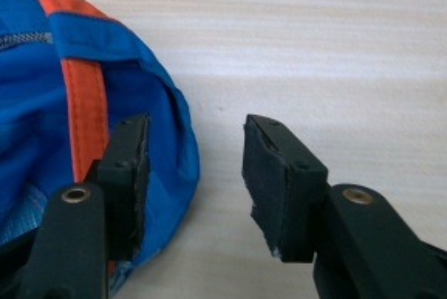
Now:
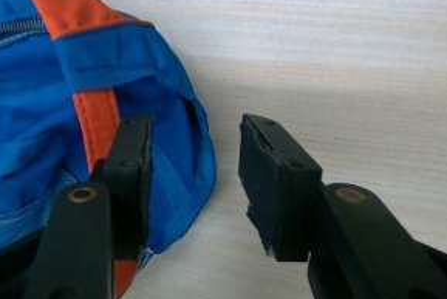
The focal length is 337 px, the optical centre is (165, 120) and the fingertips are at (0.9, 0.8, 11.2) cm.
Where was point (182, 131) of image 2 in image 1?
[166, 129]
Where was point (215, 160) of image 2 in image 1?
[199, 164]
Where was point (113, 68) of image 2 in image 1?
[102, 50]
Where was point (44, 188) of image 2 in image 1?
[9, 196]
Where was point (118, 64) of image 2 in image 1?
[106, 48]
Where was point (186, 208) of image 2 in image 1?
[167, 216]
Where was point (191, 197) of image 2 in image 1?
[173, 204]
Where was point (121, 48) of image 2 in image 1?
[110, 37]
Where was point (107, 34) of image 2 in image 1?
[97, 24]
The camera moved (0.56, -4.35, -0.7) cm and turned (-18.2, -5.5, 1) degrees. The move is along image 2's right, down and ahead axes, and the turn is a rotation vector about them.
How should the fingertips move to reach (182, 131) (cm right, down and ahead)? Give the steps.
In image 1: (166, 129)
Lens distortion: small
Without the rotation = (166, 129) rotated by (18.2, 5.5, -1) degrees = (199, 18)
Shift in y = 18 − 131 = -113 px
Pixels from centre = 18 − 120 = -102 px
Depth = (focal length × move down − pixels from centre × move ahead) ÷ shift = (337 × (-4.35) − (-102) × (-0.7)) ÷ (-113) = (-1465.95 − 71.4) ÷ (-113) = -1537.35 ÷ (-113) = 13.6 cm
Right of the camera = (x − centre x) × depth ÷ focal length = (182 − 165) × 13.6 ÷ 337 = 0.7 cm
Down from the camera = (y − centre y) × depth ÷ focal length = (131 − 120) × 13.6 ÷ 337 = 0.4 cm
From the fingertips = (right, down, depth) − fingertips = (0.7, 0.4, 13.6) − (0.9, 0.8, 11.2) = (-0.2, -0.4, 2.4) cm
Between the fingers? no
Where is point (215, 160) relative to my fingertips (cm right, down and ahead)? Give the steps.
In image 1: (199, 164)
Lens distortion: small
Without the rotation = (199, 164) rotated by (18.2, 5.5, -1) degrees = (233, 55)
Shift in y = 55 − 160 = -105 px
Pixels from centre = 55 − 120 = -65 px
Depth = (focal length × move down − pixels from centre × move ahead) ÷ shift = (337 × (-4.35) − (-65) × (-0.7)) ÷ (-105) = (-1465.95 − 45.5) ÷ (-105) = -1511.45 ÷ (-105) = 14.4 cm
Right of the camera = (x − centre x) × depth ÷ focal length = (215 − 165) × 14.4 ÷ 337 = 2.1 cm
Down from the camera = (y − centre y) × depth ÷ focal length = (160 − 120) × 14.4 ÷ 337 = 1.7 cm
From the fingertips = (right, down, depth) − fingertips = (2.1, 1.7, 14.4) − (0.9, 0.8, 11.2) = (1.2, 0.9, 3.2) cm
Between the fingers? no
